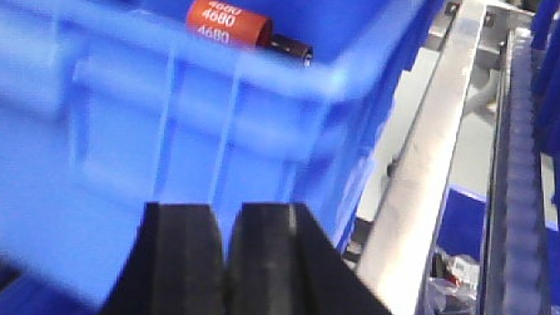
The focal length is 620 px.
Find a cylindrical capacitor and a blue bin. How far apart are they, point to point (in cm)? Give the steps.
Cylindrical capacitor: pixel (213, 18), depth ≈ 55.9 cm
Blue bin: pixel (15, 50), depth ≈ 24.4 cm
Difference in the image plane ≈ 8.4 cm
Depth difference = 55.9 − 24.4 = 31.5 cm
Total distance = √(difference in the image plane² + depth difference²) = √(8.4² + 31.5²) = 32.6 cm
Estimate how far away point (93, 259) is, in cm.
29.1
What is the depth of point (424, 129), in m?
0.534
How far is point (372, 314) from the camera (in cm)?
8.1
